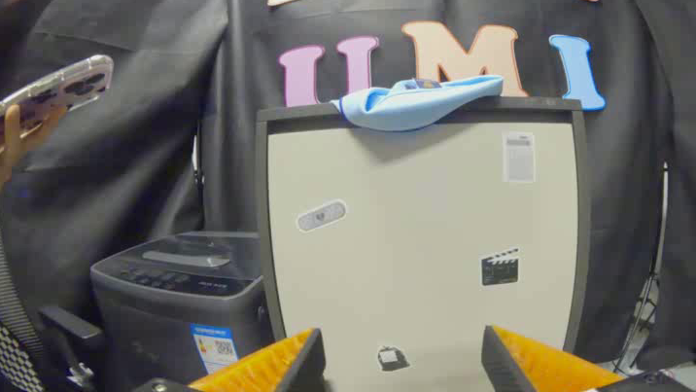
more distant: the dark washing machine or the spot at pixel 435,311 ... the dark washing machine
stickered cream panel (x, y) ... 421,276
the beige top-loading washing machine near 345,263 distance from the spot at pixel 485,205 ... no beige top-loading washing machine in view
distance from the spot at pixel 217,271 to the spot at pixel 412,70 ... 0.705 meters
